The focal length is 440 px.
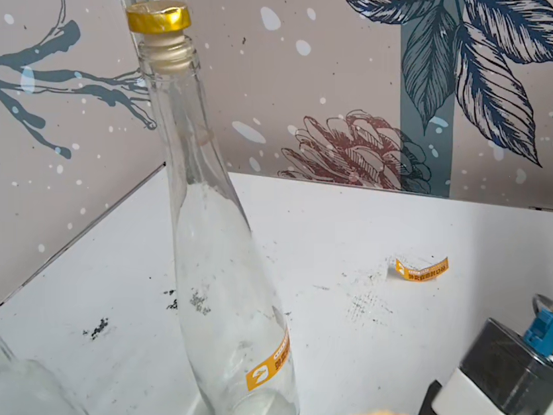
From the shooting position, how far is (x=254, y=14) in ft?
2.30

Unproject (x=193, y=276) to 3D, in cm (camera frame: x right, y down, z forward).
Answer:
(-4.9, 4.2, 30.8)

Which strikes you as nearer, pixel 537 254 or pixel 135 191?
pixel 537 254

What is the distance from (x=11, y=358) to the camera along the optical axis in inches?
9.32

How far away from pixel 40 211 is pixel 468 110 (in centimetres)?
62.3

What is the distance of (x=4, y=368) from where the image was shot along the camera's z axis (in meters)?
0.23

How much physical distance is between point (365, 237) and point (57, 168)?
44.5cm

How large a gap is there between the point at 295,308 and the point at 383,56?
36.5 centimetres

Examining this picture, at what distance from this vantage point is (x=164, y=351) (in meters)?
0.52

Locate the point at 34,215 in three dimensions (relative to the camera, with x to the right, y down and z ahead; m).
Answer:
(-0.314, 0.010, 0.694)

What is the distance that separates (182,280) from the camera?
1.032 ft

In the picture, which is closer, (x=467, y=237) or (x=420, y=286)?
(x=420, y=286)

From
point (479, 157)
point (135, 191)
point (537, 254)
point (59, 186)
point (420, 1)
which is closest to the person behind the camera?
point (537, 254)

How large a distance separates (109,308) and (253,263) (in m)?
0.33

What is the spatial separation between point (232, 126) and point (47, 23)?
295mm

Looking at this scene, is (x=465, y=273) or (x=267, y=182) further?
(x=267, y=182)

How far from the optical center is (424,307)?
0.50 m

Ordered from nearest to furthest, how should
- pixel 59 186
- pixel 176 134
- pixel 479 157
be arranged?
1. pixel 176 134
2. pixel 479 157
3. pixel 59 186

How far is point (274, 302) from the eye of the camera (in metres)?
0.34

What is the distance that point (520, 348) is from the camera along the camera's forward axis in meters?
0.16

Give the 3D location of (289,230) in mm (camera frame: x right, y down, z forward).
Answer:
(25, 31, 655)

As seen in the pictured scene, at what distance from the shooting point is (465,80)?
23.91 inches

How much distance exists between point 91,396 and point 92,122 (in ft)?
1.34
